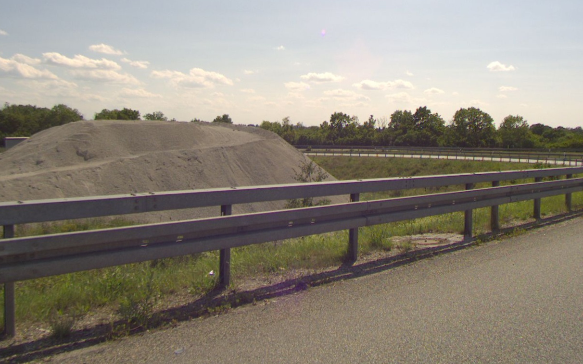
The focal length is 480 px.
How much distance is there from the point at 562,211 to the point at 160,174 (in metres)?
33.8

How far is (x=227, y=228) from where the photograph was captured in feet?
123

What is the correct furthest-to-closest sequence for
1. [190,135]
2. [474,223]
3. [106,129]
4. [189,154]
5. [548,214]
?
[190,135] → [106,129] → [189,154] → [548,214] → [474,223]

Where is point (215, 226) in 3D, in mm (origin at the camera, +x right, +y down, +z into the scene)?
(-5898, 3270, 37119)

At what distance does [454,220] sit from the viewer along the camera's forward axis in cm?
941

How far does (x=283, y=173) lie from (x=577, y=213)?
121ft

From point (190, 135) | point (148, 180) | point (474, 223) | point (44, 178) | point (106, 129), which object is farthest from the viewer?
point (190, 135)

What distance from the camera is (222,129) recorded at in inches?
2428

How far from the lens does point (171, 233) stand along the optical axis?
3416cm

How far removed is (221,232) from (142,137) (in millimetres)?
17969

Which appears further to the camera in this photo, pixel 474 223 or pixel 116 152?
pixel 116 152

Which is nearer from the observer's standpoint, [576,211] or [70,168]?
[576,211]

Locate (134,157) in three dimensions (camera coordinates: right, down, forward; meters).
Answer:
(-13.39, -2.07, 40.56)

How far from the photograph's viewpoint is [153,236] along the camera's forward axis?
105 ft

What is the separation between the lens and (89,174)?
121ft

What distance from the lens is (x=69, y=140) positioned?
44.9 m

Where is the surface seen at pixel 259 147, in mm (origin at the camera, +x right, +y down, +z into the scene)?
(-3296, -3400, 48772)

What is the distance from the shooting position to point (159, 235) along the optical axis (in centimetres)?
3255

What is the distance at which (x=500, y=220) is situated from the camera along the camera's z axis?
9206mm

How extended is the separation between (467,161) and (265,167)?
32798 mm

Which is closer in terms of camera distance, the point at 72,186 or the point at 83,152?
the point at 72,186

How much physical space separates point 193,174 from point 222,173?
116 inches

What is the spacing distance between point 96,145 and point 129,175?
9075mm
